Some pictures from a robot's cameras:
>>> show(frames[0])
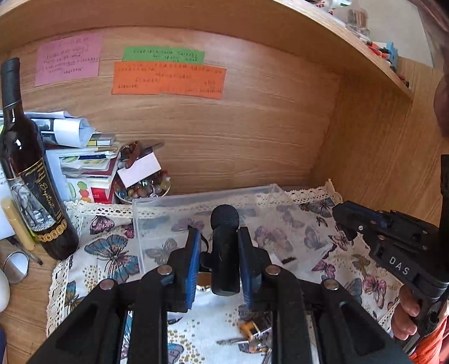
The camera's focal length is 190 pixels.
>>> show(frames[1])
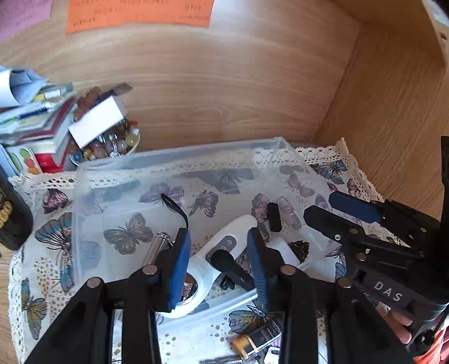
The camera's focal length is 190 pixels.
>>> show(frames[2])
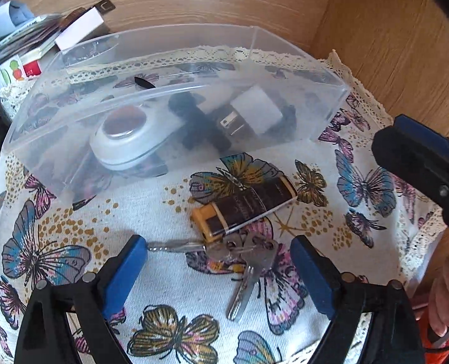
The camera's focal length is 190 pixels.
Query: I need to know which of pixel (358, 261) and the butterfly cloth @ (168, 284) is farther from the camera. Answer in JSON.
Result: {"estimate": "pixel (358, 261)"}
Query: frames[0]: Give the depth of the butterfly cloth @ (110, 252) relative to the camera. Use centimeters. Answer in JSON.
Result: {"estimate_cm": 23.4}
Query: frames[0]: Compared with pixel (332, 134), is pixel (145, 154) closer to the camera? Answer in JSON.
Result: {"estimate": true}
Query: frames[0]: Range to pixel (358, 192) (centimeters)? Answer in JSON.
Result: {"estimate_cm": 38.0}
